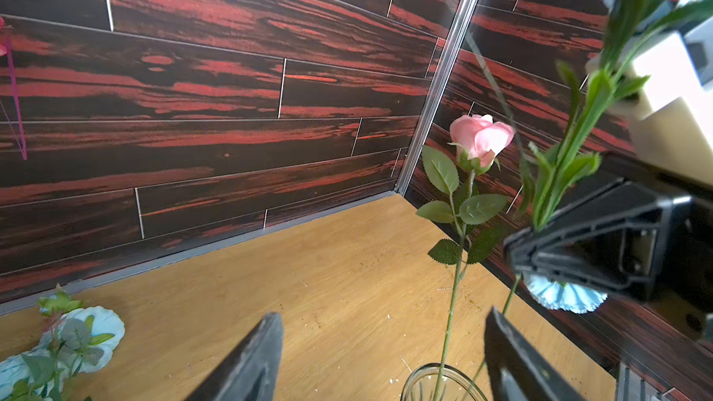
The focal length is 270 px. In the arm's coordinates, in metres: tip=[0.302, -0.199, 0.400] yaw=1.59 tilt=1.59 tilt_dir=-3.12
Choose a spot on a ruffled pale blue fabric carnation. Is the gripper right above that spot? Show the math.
Ruffled pale blue fabric carnation: pixel (578, 299)
Spot straight below the gripper: below the image
Offset right in the image ≈ 0.133 m
Offset up in the image ≈ 0.052 m
Image right, in the arm's axes = (cos(yaw), sin(yaw)) = (cos(1.59), sin(1.59)) = (-0.019, 1.000)
Image up, in the arm's axes = (-sin(yaw), cos(yaw)) = (-1.000, -0.019)
Move = offset right * image right + offset up * image up = 0.133 * (-0.019, 1.000) + 0.052 * (-1.000, -0.019) = (-0.055, 0.132) m
Target = tip + move = (0.302, -0.199) + (-0.055, 0.132) = (0.247, -0.067) m
Length of the move = sqrt((-0.055)^2 + 0.132^2) = 0.143 m
Lined up (within 0.02 m)? 0.143 >= 0.02, so no
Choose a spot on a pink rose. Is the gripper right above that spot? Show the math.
Pink rose: pixel (483, 138)
Spot straight below the gripper: below the image
Offset right in the image ≈ 0.104 m
Offset up in the image ≈ 0.195 m
Image right, in the arm's axes = (cos(yaw), sin(yaw)) = (cos(1.59), sin(1.59)) = (-0.019, 1.000)
Image up, in the arm's axes = (-sin(yaw), cos(yaw)) = (-1.000, -0.019)
Move = offset right * image right + offset up * image up = 0.104 * (-0.019, 1.000) + 0.195 * (-1.000, -0.019) = (-0.197, 0.100) m
Target = tip + move = (0.302, -0.199) + (-0.197, 0.100) = (0.105, -0.099) m
Length of the move = sqrt((-0.197)^2 + 0.100^2) = 0.221 m
Lined up (within 0.02 m)? 0.221 >= 0.02, so no
